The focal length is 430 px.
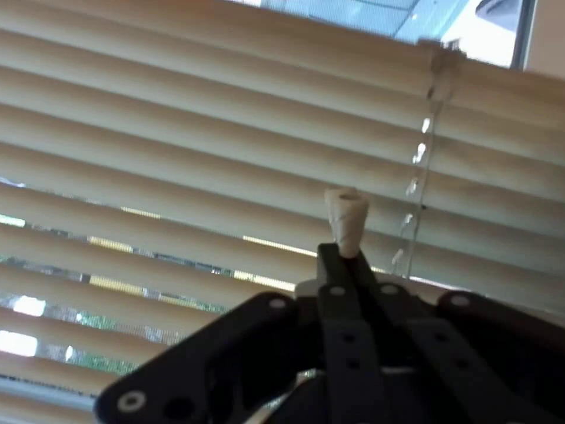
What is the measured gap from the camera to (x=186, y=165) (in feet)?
0.73

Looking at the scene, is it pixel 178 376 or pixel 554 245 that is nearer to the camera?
pixel 178 376

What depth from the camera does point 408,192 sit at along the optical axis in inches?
9.07

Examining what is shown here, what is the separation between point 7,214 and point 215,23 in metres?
0.15

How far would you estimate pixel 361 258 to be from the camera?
155mm

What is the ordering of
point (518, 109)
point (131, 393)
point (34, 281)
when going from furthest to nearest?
point (518, 109), point (34, 281), point (131, 393)

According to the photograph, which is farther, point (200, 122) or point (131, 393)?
point (200, 122)

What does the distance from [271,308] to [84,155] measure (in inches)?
5.95

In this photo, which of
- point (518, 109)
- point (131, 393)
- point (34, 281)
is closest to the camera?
point (131, 393)

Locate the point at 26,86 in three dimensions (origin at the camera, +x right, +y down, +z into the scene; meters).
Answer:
(-0.133, -0.066, 0.220)

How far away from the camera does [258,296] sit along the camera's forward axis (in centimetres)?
12.3

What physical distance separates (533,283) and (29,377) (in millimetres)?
260

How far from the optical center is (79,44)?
0.23 meters

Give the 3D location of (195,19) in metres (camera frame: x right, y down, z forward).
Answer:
(-0.048, -0.105, 0.234)

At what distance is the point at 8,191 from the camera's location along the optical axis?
214mm

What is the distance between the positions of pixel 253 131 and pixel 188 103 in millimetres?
37

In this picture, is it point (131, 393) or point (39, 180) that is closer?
point (131, 393)

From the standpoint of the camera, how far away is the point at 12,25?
0.22m

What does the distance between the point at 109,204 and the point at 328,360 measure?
0.531 ft

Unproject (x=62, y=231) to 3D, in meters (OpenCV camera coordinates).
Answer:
(-0.112, 0.010, 0.215)

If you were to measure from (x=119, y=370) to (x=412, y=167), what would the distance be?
18.4 cm

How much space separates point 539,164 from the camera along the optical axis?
0.24 meters

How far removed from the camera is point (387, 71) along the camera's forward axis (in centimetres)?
24.0
